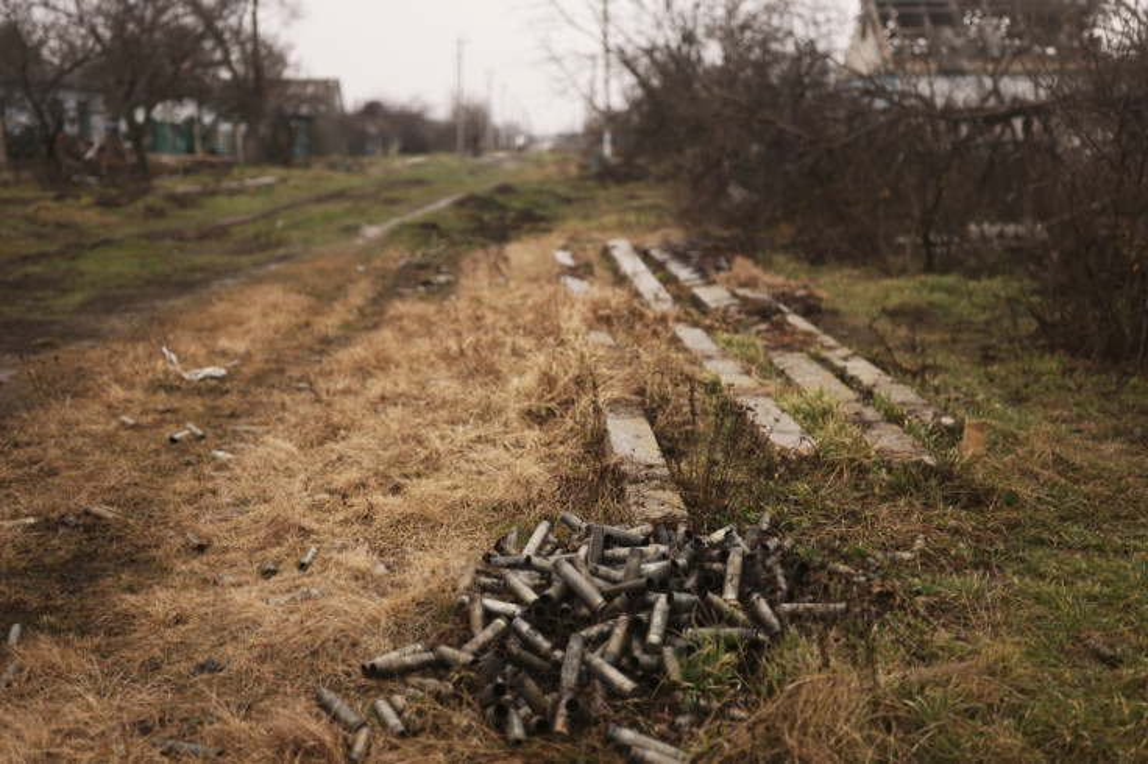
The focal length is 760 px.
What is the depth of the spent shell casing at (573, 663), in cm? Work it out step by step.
Edges: (576, 632), (567, 693)
True span ≈ 21.6 cm
Span in pixels = √((576 − 567)² + (693 − 632)²) = 62 px
Depth = focal length × true span ÷ span in pixels = 760 × 21.6 ÷ 62 = 264.8 cm
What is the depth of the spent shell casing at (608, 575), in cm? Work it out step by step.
Edges: (589, 568), (623, 576)
True span ≈ 14.6 cm
Span in pixels = √((623 − 589)² + (576 − 568)²) = 35 px
Depth = focal length × true span ÷ span in pixels = 760 × 14.6 ÷ 35 = 317.0 cm
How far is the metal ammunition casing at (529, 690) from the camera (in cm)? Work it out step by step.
Edges: (515, 675), (548, 713)
True span ≈ 17.1 cm
Span in pixels = √((548 − 515)² + (713 − 675)²) = 50 px
Depth = focal length × true span ÷ span in pixels = 760 × 17.1 ÷ 50 = 259.9 cm
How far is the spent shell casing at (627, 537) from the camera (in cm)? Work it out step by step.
Edges: (603, 534), (647, 539)
True span ≈ 20.1 cm
Span in pixels = √((647 − 603)² + (539 − 534)²) = 44 px
Depth = focal length × true span ÷ span in pixels = 760 × 20.1 ÷ 44 = 347.2 cm
